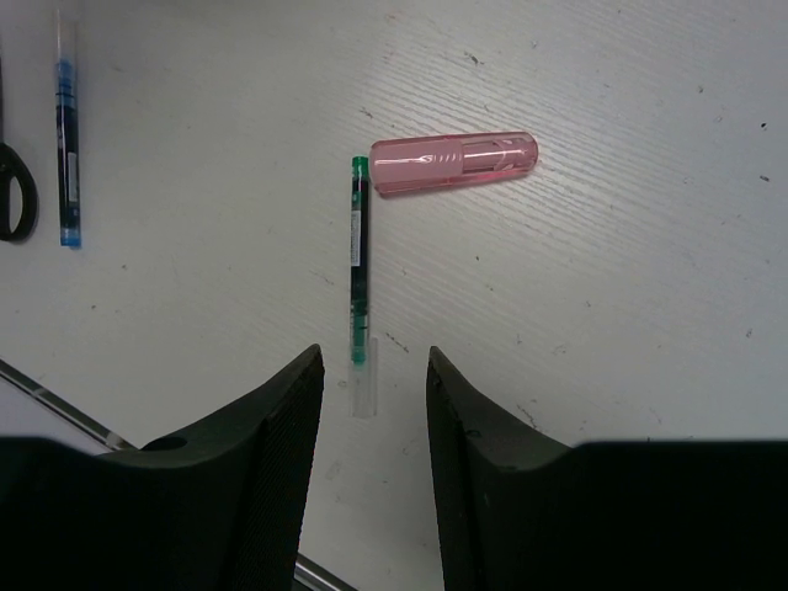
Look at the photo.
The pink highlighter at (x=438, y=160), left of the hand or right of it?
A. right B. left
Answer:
A
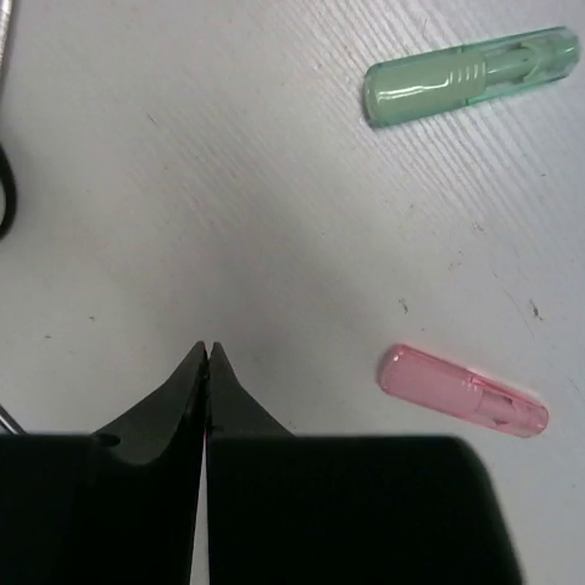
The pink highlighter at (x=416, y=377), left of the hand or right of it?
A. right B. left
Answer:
A
